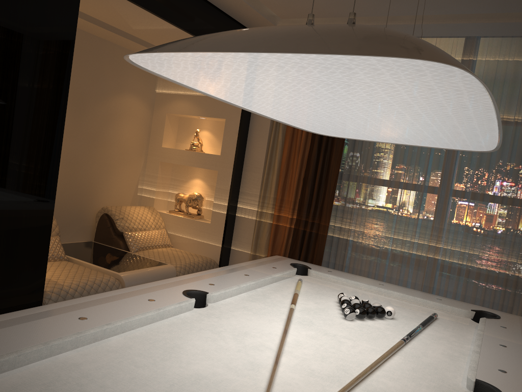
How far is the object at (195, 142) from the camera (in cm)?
471.6
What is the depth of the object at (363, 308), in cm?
214.5
